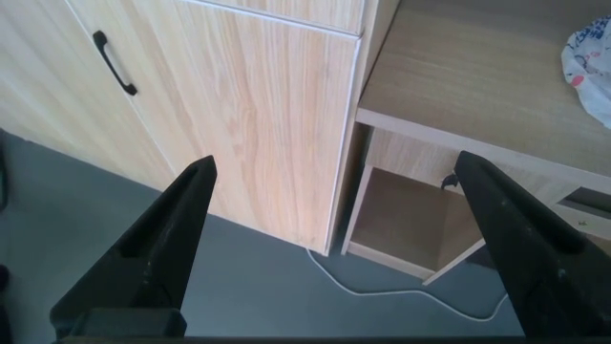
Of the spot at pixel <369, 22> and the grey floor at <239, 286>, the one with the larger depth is the grey floor at <239, 286>.
